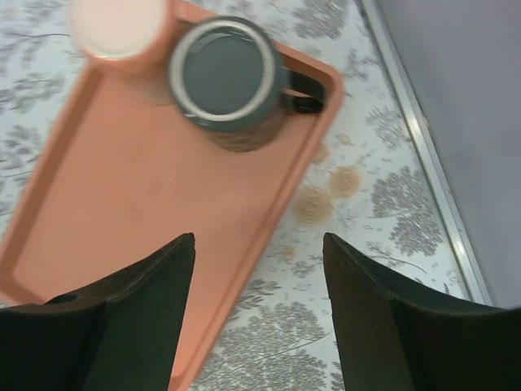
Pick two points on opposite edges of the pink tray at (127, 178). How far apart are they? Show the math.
Actual span ≈ 22.9 cm
Opposite edges: (56, 124), (269, 238)
Span in the image = √((269 - 56)² + (238 - 124)²) = 242 px
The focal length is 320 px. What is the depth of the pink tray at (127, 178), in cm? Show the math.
Distance from the camera = focal length × actual span / span in the image = 320 × 22.9 / 242 = 30.3 cm
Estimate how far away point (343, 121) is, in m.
0.319
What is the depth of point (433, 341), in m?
0.054
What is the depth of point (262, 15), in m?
0.323
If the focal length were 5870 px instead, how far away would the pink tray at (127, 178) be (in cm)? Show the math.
Distance from the camera = focal length × actual span / span in the image = 5870 × 22.9 / 242 = 555.5 cm
